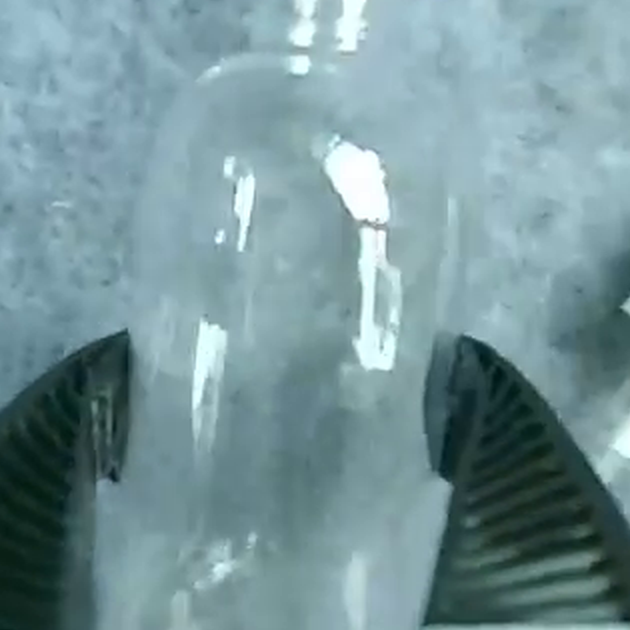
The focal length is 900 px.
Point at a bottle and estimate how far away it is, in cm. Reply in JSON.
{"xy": [299, 225], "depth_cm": 12.5}
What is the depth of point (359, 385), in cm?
12.9
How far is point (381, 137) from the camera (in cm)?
12.7
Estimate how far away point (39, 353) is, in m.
0.135
